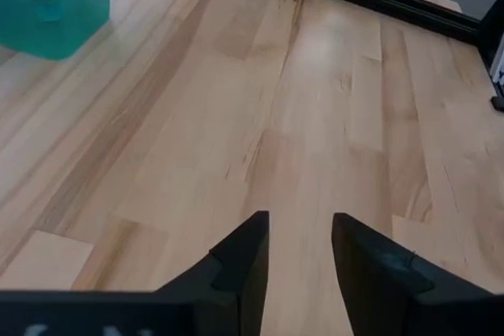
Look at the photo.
lateral correction for the teal bin located at (44, 26) (cm; use signs: + is left):
22.3
wrist frame vert delta from the gripper axis to the teal bin located at (44, 26) (cm; use signs: + is up):
7.9
jaw tips to the teal bin located at (44, 26) forward along the gripper's pointing direction (cm):
23.5
